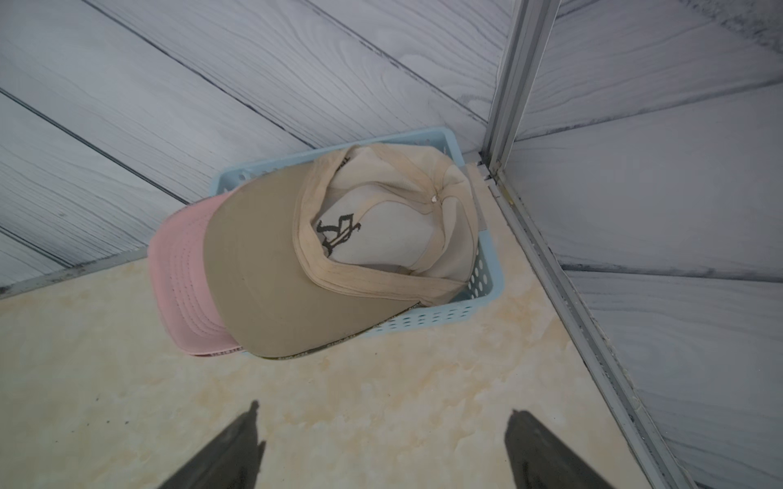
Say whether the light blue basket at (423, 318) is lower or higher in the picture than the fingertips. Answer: higher
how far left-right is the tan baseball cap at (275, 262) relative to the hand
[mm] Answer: 103 millimetres to the left
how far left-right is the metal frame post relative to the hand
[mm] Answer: 144 millimetres to the right
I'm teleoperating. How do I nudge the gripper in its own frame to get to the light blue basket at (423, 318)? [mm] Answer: 35 millimetres to the right, 83 millimetres down, 159 millimetres forward
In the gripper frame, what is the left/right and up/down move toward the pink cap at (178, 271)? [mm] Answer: 199 millimetres to the left, 36 millimetres down
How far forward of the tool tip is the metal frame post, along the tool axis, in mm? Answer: around 320 millimetres
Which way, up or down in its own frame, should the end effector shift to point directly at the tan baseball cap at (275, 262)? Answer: down
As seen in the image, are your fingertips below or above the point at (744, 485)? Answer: above
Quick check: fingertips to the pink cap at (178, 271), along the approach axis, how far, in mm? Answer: around 163 millimetres
